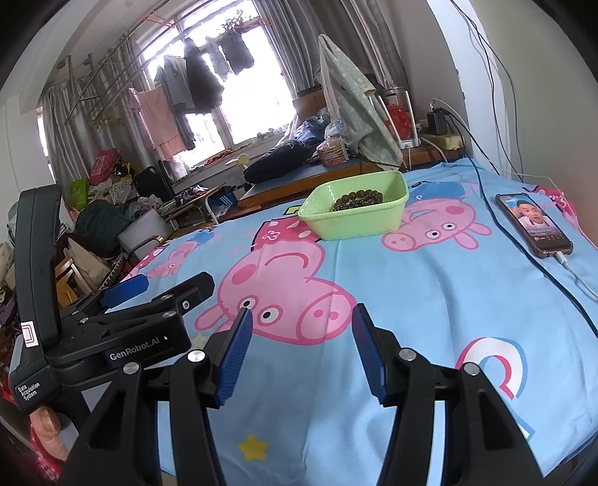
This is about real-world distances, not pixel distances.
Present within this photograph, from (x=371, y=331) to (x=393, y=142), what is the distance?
527 millimetres

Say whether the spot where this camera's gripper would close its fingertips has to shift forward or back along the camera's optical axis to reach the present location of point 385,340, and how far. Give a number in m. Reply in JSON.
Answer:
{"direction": "back", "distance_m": 0.045}

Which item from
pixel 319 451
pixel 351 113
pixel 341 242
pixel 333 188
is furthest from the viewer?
pixel 351 113

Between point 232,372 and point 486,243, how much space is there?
30.5cm

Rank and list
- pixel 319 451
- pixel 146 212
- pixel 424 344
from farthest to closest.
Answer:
pixel 146 212 → pixel 424 344 → pixel 319 451

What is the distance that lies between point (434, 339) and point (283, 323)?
15.8cm

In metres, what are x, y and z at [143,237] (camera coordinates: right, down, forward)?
(-1.264, -0.141, 1.521)

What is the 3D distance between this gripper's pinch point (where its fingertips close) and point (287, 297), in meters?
0.155

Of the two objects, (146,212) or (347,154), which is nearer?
(347,154)

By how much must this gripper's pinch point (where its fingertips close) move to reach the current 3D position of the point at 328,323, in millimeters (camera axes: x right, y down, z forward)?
(27, 34, 98)

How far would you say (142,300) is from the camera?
1.366 feet

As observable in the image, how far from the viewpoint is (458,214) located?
0.961 feet

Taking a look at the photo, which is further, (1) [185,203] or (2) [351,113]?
(1) [185,203]

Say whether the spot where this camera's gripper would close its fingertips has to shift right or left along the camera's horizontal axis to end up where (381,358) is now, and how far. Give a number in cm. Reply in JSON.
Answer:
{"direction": "right", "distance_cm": 2.8}

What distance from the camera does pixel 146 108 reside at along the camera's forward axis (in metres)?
1.302

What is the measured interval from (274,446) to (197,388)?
13.4 cm

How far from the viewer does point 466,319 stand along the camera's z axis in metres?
0.164

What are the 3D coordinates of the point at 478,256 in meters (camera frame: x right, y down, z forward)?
(0.211, 0.002, 0.213)

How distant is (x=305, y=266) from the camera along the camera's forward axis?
32.3 centimetres

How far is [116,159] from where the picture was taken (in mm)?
1785

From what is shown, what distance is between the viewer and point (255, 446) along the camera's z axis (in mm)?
138

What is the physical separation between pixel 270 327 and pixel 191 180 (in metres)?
2.250

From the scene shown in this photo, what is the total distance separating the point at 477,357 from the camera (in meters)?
0.131

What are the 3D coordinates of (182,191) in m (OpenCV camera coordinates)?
(-1.232, -0.651, 2.088)

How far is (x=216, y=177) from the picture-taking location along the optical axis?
2.077 metres

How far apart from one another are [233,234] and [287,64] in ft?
5.422
